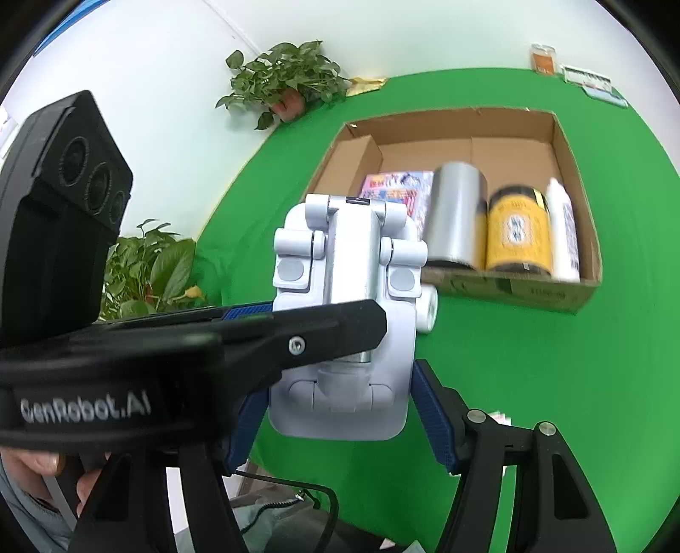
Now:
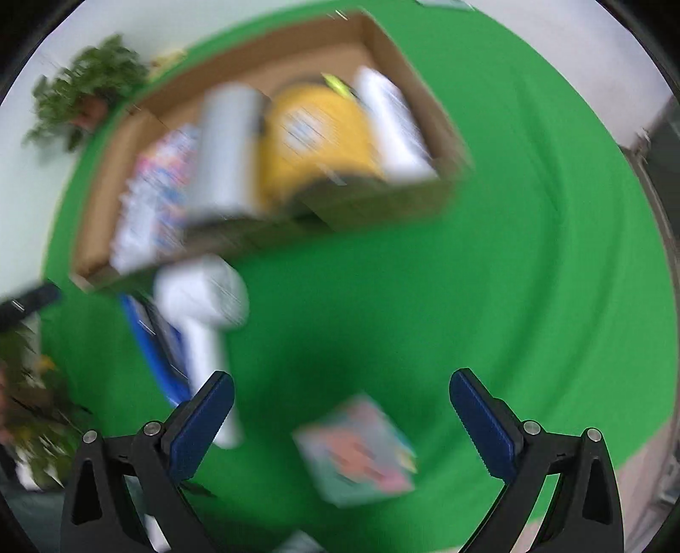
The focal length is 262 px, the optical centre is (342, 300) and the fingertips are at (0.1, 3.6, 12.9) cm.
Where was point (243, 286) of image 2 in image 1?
[437, 309]
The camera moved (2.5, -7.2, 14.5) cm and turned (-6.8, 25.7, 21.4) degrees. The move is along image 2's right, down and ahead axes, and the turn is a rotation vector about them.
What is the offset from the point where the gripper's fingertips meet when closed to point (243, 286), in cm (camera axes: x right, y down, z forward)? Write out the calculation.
Same point in image 1: (437, 309)
Lens distortion: too large to triangulate
Depth by eye ≈ 22.7 cm
Right of the camera ≈ -9.0 cm
Down from the camera ≈ -1.3 cm
From the fingertips = (right, down, depth) − fingertips = (-9.0, -1.3, 22.7) − (0.1, 3.6, 12.9) = (-9.1, -4.9, 9.8) cm
Would closing now pinch that exact spot? no
